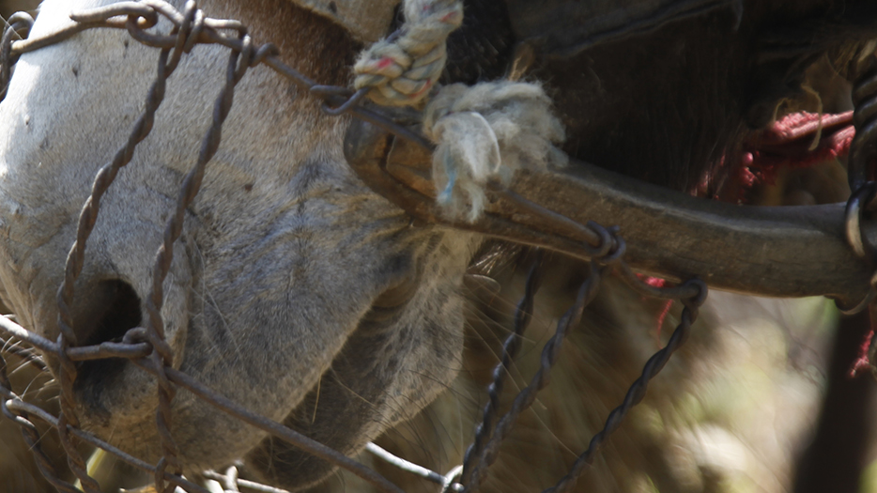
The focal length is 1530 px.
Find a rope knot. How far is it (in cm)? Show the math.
Pixel: (487, 140)
Endpoints: (434, 180), (546, 93)
Size in the image = sqrt((546 - 434)^2 + (180 - 93)^2) = 142 px
Actual size ≈ 4.3 cm
Distance = focal length * actual size / size in the image = 1530 * 4.3 / 142 = 46.3 cm
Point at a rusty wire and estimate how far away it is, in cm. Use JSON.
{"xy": [152, 354], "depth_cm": 45.6}
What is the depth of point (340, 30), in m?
0.499
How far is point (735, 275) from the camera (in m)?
0.509
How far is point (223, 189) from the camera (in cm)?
49.7
